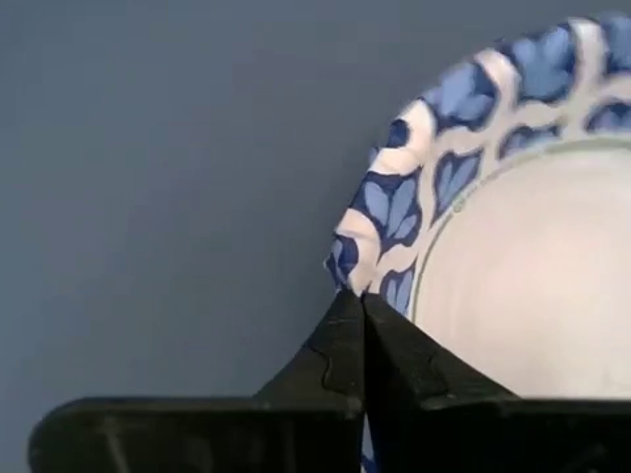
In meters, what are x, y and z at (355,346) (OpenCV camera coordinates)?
(0.007, 0.019, 0.075)

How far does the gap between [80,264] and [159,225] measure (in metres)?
0.034

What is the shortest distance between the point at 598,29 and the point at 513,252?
0.245 feet

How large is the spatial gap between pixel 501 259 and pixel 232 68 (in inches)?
5.21

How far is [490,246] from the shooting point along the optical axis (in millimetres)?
154

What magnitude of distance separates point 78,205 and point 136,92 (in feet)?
0.174

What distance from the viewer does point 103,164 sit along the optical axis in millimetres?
173

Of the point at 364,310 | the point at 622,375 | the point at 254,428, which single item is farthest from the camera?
the point at 622,375

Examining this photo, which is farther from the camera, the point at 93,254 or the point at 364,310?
the point at 93,254

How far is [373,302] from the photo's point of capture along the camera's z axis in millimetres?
97

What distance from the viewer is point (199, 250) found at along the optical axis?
164 mm

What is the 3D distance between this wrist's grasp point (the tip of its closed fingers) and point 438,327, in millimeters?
51

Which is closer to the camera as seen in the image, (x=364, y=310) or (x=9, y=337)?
(x=364, y=310)

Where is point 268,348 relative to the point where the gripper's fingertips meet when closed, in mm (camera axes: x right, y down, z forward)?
(-27, 22, 46)

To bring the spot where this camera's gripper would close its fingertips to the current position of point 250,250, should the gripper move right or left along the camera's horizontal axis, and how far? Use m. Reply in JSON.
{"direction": "left", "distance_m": 0.035}

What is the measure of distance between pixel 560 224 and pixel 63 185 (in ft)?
0.634

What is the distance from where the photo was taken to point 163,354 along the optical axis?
15.6 cm

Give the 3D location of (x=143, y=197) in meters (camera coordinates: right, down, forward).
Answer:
(-0.068, -0.015, 0.169)

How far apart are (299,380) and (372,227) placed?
0.189ft

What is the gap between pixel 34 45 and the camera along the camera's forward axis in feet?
0.616

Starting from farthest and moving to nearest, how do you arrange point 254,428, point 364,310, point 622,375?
point 622,375, point 364,310, point 254,428

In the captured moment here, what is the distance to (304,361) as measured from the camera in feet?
0.227

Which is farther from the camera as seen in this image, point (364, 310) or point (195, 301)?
point (195, 301)

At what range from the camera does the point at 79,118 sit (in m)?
0.178

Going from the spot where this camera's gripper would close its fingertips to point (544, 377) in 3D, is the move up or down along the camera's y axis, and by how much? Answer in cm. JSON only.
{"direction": "down", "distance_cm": 3.1}

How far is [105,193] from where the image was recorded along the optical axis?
0.558ft

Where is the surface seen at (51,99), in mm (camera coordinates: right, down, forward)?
(-113, -59, 181)
